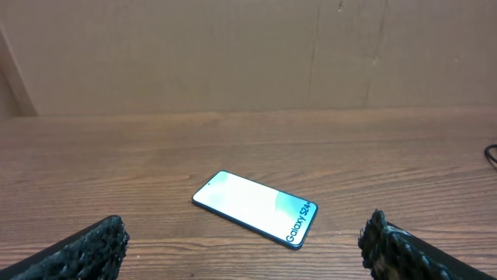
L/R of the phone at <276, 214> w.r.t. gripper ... Right
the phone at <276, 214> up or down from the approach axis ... Down
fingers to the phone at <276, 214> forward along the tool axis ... 17.3 cm
